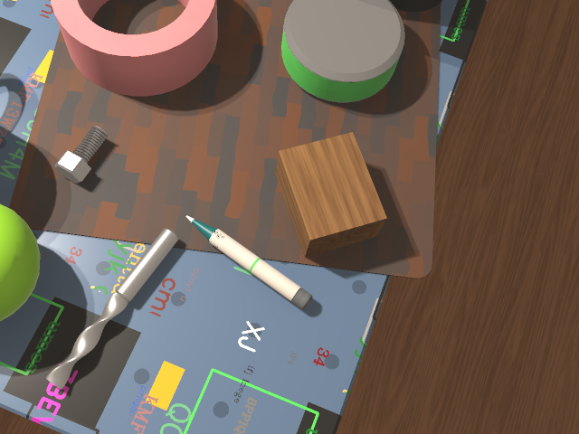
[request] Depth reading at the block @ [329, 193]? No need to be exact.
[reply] 428 mm
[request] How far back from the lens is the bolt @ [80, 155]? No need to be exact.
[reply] 445 mm
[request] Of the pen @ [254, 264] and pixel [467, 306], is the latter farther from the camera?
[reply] Yes
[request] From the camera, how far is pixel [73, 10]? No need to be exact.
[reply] 446 mm
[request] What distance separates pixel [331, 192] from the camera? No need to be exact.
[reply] 429 mm
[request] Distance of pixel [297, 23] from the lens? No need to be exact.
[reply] 472 mm
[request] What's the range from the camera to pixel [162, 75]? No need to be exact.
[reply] 463 mm
